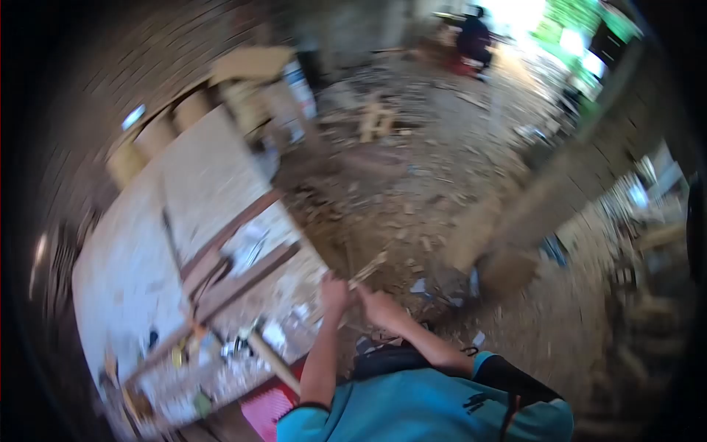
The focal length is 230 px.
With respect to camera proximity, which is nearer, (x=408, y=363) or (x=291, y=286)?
(x=408, y=363)

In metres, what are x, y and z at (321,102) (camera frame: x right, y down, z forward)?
(-0.390, -1.347, 2.147)

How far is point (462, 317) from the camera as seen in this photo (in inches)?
49.48

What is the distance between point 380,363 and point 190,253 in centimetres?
71.4

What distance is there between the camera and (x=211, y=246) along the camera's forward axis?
2.123 feet

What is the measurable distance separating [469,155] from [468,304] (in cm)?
130.7

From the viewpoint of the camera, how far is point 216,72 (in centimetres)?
129.8

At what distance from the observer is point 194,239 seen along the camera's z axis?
65.8 cm

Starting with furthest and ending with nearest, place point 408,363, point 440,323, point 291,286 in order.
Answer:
point 440,323, point 291,286, point 408,363

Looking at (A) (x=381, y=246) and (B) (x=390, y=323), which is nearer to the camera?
(B) (x=390, y=323)

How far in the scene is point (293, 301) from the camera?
0.587m

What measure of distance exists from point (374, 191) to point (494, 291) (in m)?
1.108

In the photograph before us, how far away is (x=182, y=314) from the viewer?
21.01 inches

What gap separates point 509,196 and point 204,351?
1832 millimetres

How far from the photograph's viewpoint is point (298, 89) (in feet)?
5.550

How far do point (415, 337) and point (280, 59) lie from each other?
6.791 feet

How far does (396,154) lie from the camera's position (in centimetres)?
174.7

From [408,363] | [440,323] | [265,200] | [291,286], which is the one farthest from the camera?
[440,323]

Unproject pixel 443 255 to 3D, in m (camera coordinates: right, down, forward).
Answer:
(0.550, 0.174, 1.384)

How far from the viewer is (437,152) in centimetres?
180.5

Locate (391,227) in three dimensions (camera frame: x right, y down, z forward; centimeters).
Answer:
(22.4, -0.6, 152.0)

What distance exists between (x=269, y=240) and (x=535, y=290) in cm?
179.5
